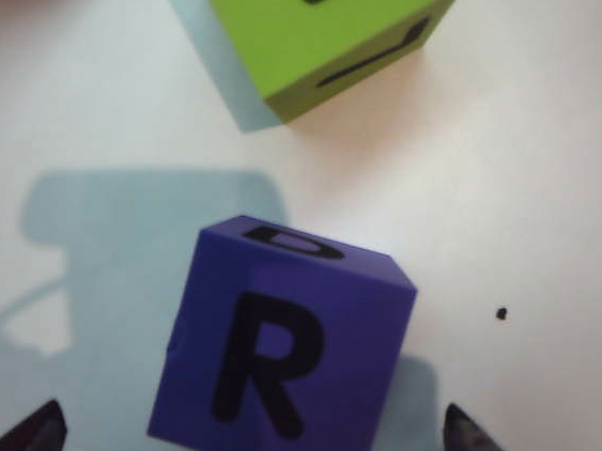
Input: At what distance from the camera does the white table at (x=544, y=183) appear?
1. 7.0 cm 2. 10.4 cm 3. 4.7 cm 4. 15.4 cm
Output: 4
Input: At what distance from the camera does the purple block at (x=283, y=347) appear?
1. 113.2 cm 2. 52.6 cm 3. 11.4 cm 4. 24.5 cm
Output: 3
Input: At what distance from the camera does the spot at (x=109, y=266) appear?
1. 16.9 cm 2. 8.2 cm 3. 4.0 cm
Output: 1
